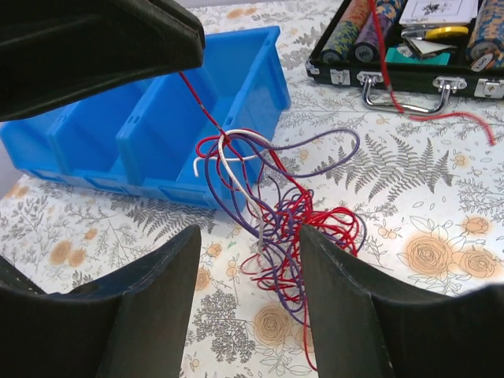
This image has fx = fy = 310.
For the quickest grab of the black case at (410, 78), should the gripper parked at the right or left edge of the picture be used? Right.
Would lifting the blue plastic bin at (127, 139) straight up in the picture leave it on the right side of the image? No.
